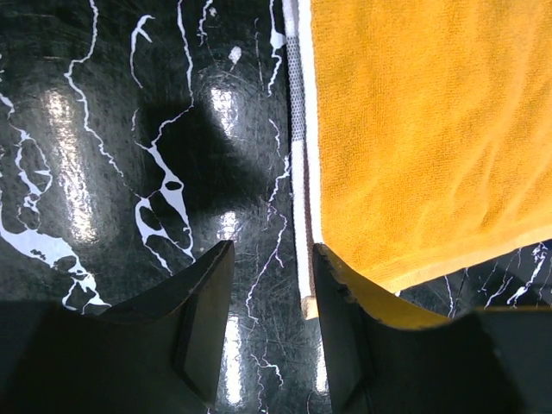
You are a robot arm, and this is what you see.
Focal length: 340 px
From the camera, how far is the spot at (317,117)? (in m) 0.165 m
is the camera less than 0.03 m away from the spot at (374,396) no
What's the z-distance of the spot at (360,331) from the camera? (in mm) 70 mm
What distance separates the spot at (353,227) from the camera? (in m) 0.198 m
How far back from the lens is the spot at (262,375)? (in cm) 22.6 cm
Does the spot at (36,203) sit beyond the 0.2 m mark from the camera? no
